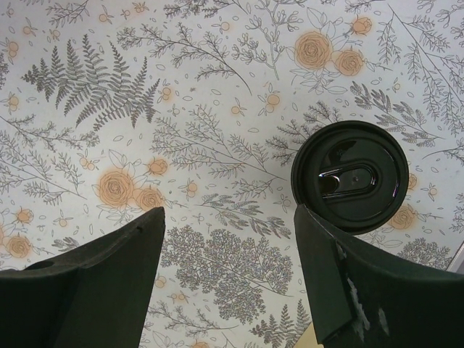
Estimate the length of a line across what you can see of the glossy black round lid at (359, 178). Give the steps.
Actual size ≈ 8.6 cm
Edge pixels: (303, 144), (401, 203)
Size in pixels = √((401 - 303)² + (203 - 144)²) = 114 px
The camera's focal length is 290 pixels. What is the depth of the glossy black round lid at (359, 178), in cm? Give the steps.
Distance from the camera = focal length · actual size / size in pixels = 290 · 8.6 / 114 = 21.9 cm
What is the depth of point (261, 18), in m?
0.301
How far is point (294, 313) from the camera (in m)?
0.327
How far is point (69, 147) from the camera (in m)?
0.324
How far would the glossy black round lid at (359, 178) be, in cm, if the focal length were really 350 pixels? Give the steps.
Distance from the camera = focal length · actual size / size in pixels = 350 · 8.6 / 114 = 26.4 cm
